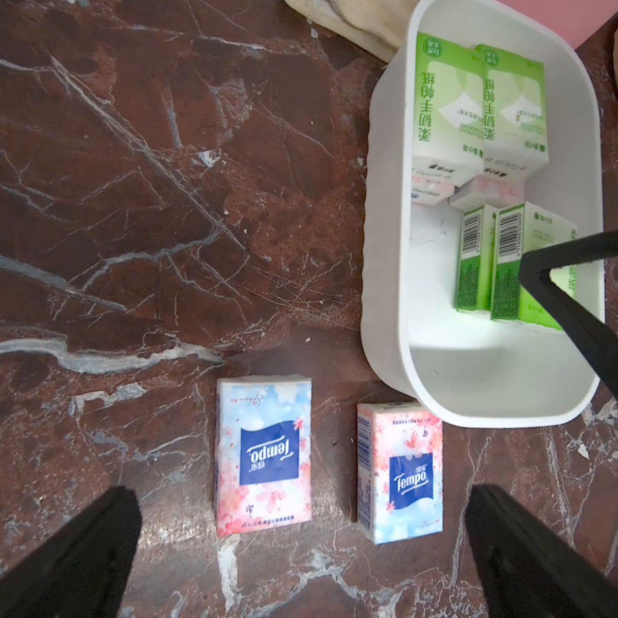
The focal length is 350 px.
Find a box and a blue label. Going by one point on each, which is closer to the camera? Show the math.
Box: at (401, 500), depth ≈ 21.3 cm
Blue label: at (271, 447), depth ≈ 18.5 cm
Depths: 18.5 < 21.3
Closer: blue label
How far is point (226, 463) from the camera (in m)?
0.181
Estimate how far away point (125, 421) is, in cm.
18.9
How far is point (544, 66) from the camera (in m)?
0.250
